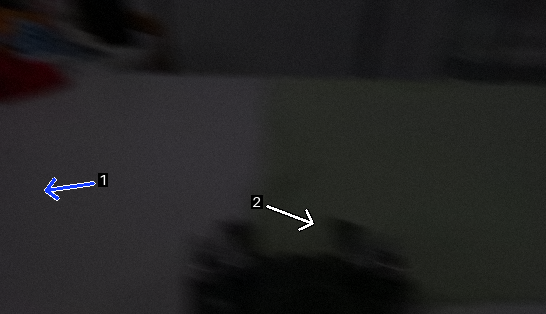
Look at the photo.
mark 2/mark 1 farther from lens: mark 1
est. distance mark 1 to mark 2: 0.256 m
